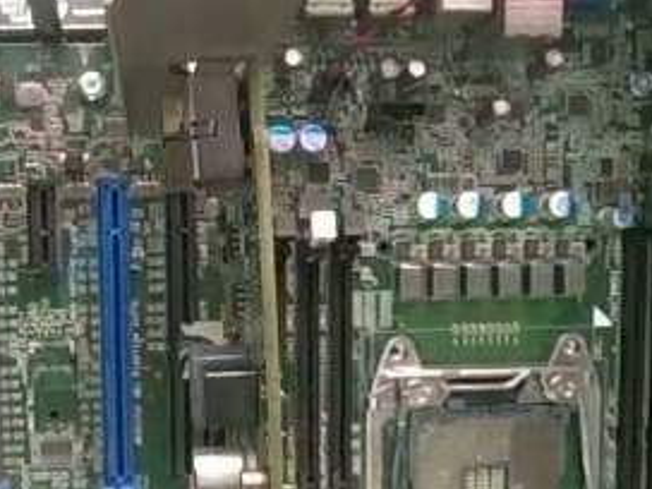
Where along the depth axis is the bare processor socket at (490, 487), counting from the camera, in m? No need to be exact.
The camera is 0.31 metres from the bare processor socket at (490, 487).
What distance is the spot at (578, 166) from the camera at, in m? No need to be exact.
The spot at (578, 166) sits about 0.32 metres away.
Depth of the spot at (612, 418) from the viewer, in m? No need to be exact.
0.32 metres or so.
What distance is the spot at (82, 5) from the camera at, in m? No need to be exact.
I'd estimate 0.25 metres.
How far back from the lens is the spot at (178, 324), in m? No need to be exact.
It's roughly 0.28 metres from the lens.
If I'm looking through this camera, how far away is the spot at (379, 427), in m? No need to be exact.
Roughly 0.30 metres from the viewpoint.
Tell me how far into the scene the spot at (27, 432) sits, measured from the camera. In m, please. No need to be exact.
0.27 metres or so.
